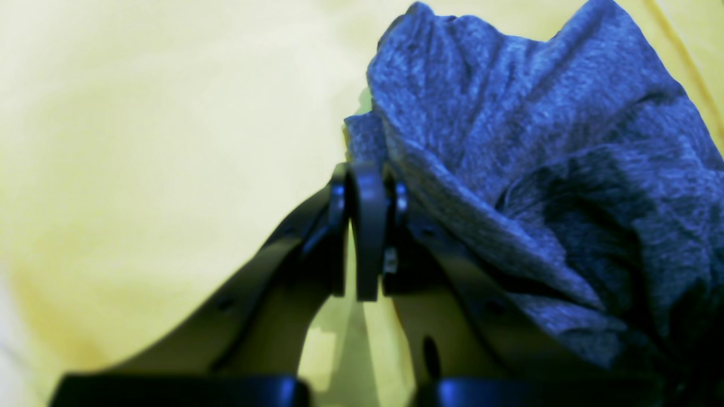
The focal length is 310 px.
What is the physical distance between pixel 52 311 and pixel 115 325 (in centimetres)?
2.6

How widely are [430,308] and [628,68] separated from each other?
171mm

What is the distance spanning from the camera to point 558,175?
0.461 ft

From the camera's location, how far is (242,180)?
0.149 meters

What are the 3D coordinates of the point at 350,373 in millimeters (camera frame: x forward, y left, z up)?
(140, 8, -76)

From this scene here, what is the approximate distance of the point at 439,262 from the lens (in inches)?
2.93

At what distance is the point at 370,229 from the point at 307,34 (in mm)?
134

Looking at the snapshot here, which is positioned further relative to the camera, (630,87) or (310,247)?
(630,87)

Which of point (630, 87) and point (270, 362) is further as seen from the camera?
point (630, 87)

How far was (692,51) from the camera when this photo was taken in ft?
0.735

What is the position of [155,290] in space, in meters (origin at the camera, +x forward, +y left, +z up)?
(0.134, 0.093, -0.037)

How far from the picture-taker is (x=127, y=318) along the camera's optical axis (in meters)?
0.130

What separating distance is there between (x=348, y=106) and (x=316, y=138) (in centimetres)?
2.6

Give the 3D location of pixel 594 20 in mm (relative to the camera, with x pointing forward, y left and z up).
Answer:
(162, -121, 99)

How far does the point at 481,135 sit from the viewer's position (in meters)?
0.137

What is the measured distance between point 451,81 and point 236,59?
112mm

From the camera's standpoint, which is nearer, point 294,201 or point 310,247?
point 310,247

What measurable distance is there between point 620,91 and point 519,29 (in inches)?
3.14

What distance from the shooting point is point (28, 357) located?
0.399 ft

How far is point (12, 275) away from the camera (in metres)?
0.126

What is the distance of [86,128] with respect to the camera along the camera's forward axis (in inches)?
5.60
